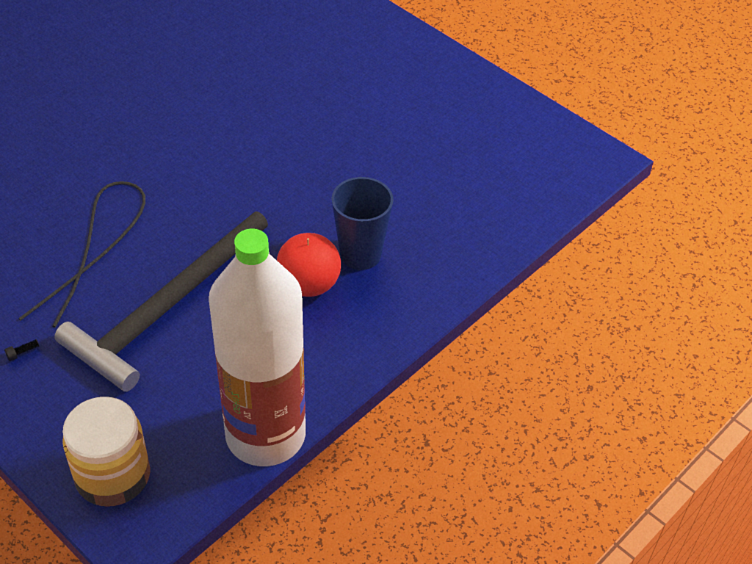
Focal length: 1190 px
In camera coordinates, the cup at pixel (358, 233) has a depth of 1.40 metres.
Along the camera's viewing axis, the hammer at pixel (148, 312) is 1.38 metres out.
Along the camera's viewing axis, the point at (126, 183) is 1.54 metres out.
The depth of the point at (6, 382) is 1.34 metres.
